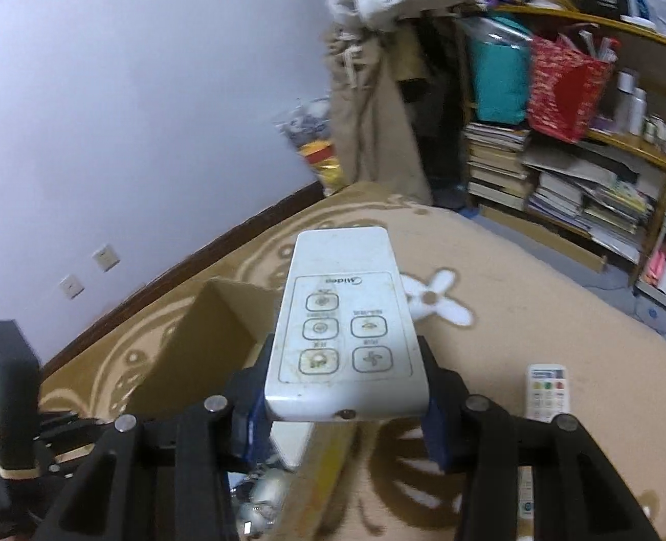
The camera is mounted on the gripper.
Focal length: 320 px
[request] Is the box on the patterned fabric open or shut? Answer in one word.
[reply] Open
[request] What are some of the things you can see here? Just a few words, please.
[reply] Two remotes, a box, shelves, bags, papers, wall sockets
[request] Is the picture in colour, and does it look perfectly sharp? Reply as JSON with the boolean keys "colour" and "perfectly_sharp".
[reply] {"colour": true, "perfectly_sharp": false}
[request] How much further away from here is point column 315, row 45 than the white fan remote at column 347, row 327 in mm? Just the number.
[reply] 915
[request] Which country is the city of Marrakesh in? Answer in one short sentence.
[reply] Marrakesh is in Morocco.
